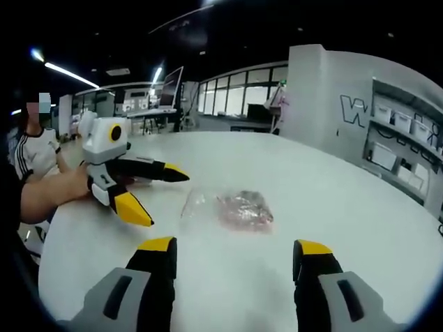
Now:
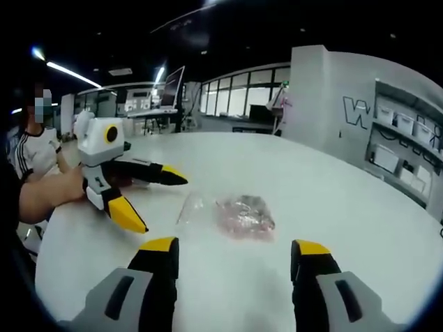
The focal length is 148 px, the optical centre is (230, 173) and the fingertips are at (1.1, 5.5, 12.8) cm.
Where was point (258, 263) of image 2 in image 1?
[258, 259]
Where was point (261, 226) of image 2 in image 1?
[260, 219]
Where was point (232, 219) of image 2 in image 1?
[233, 213]
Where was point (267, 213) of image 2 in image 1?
[265, 207]
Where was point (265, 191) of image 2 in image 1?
[264, 188]
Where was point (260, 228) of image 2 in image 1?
[259, 221]
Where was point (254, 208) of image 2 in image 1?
[253, 203]
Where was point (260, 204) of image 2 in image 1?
[259, 198]
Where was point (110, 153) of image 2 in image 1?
[114, 152]
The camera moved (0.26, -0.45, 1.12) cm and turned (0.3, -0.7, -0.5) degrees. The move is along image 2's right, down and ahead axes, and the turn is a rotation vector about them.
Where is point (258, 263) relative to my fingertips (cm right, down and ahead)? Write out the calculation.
Same point in image 1: (258, 259)
Lens distortion: too large to triangulate
Depth ≈ 13.8 cm
Right of the camera ≈ 3.0 cm
Down from the camera ≈ 9.8 cm
Offset = (right, down, depth) - fingertips = (3.0, 9.8, 13.8) - (1.1, 5.5, 12.8) = (1.9, 4.3, 1.0) cm
Would closing now pinch that exact spot? no
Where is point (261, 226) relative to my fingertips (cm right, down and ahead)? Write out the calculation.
Same point in image 1: (260, 219)
Lens distortion: small
Corrected for the turn = (260, 219) rotated by (-0.3, 0.7, 0.5) degrees = (262, 220)
Shift in y = 220 - 226 = -6 px, too small to triangulate
Depth ≈ 18.1 cm
Right of the camera ≈ 4.0 cm
Down from the camera ≈ 6.9 cm
Offset = (right, down, depth) - fingertips = (4.0, 6.9, 18.1) - (1.1, 5.5, 12.8) = (2.9, 1.4, 5.3) cm
Would closing now pinch that exact spot? no
